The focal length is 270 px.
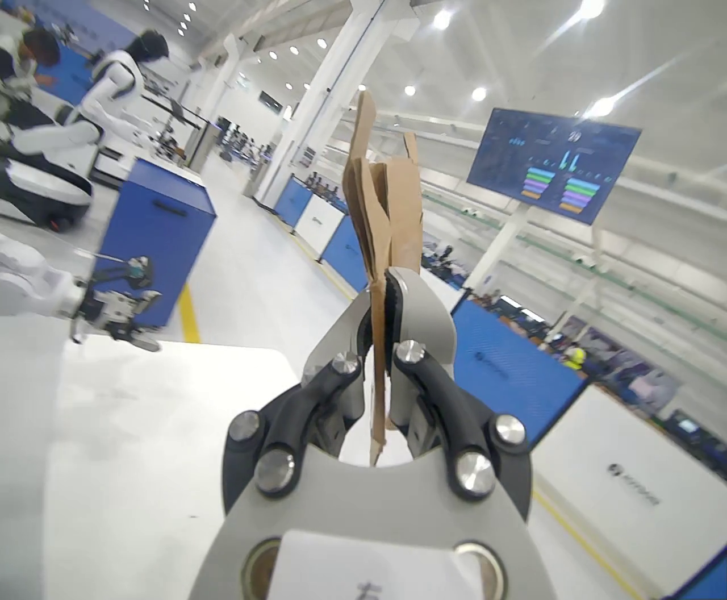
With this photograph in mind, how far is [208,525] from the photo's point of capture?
44.4cm

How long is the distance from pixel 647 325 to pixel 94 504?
5.92 meters

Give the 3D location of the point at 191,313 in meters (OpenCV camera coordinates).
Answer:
(-1.398, 0.220, 2.080)

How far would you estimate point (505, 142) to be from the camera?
3473mm

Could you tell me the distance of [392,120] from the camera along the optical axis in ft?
20.77

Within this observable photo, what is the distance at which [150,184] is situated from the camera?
1.29 metres

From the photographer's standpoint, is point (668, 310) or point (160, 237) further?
point (668, 310)

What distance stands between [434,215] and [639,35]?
11.684ft

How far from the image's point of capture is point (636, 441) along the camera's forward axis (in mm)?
2071

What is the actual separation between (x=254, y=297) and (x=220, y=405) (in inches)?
91.83

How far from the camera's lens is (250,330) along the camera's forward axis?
2321mm

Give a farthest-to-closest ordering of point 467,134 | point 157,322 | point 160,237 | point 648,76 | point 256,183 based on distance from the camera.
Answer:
point 256,183 > point 467,134 > point 648,76 > point 157,322 > point 160,237

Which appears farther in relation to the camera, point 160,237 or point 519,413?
point 519,413

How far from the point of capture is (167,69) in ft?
17.41

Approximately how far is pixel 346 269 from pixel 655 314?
487.7cm

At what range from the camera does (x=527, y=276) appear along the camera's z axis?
186.60 inches

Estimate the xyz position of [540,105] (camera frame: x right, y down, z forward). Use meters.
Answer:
(2.590, -2.722, 4.017)
